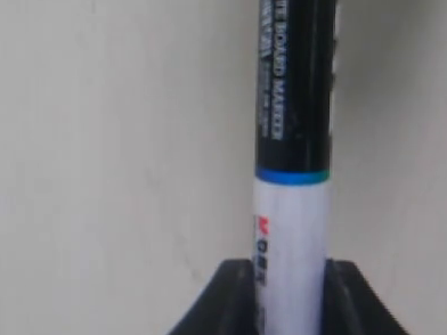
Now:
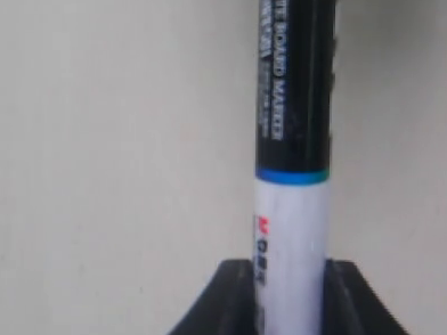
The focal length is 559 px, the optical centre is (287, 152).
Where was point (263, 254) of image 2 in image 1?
moved
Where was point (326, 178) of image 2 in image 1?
moved
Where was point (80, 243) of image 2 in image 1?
out of view
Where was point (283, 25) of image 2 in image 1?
moved
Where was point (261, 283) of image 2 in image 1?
moved
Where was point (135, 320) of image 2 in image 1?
[79, 83]
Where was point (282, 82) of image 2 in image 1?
moved
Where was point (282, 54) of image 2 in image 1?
moved
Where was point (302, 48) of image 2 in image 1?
moved
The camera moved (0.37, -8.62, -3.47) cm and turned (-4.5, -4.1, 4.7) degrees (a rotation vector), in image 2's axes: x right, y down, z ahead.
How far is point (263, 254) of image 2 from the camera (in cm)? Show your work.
Match in image 1: it moved, so can't triangulate
Estimated depth ≈ 10.3 cm
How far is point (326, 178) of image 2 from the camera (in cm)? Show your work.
Match in image 1: it moved, so can't triangulate
Estimated depth ≈ 10.3 cm
